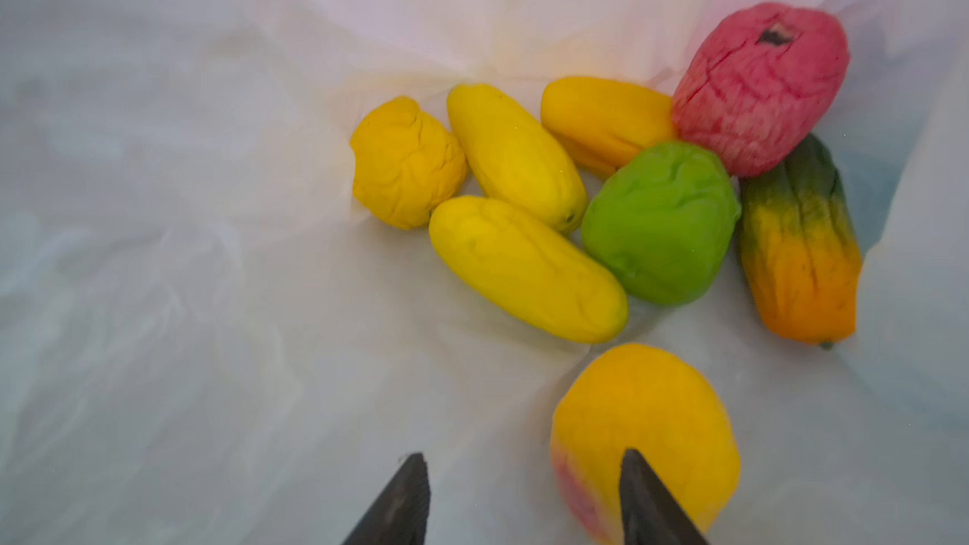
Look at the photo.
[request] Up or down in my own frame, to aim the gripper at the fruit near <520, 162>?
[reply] up
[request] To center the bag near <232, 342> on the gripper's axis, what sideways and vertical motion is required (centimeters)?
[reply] left 17.1 cm, then down 5.4 cm
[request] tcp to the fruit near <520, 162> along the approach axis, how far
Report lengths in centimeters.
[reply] about 15.3 cm
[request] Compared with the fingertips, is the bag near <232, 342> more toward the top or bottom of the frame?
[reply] top
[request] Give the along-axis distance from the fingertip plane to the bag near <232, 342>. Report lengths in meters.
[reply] about 0.116 m
